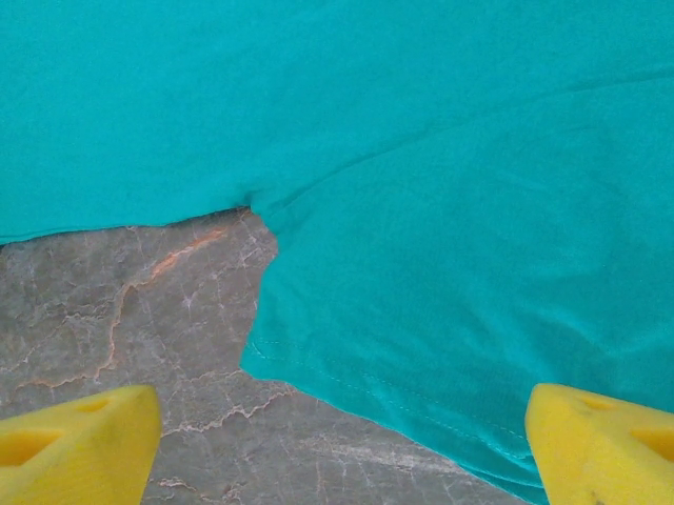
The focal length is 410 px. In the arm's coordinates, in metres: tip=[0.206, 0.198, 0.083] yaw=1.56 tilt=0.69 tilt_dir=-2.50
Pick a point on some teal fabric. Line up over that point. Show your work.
Teal fabric: at (455, 165)
Going straight down, the gripper lands at: (421, 356)
Gap right in the image: about 0.013 m
Gap up in the image: about 0.070 m
Image right, in the arm's axes = (cos(yaw), sin(yaw)) = (cos(1.56), sin(1.56)) = (0.011, 1.000)
Image up, in the arm's axes = (-sin(yaw), cos(yaw)) = (-1.000, 0.011)
Move = gap right * image right + gap up * image up = 0.013 * (0.011, 1.000) + 0.070 * (-1.000, 0.011) = (-0.070, 0.014) m
New position = tip + move = (0.206, 0.198) + (-0.070, 0.014) = (0.136, 0.212) m
Length of the move = sqrt((-0.070)^2 + 0.014^2) = 0.071 m
Lined up to begin with (within 0.02 m)? 0.071 >= 0.02, so no
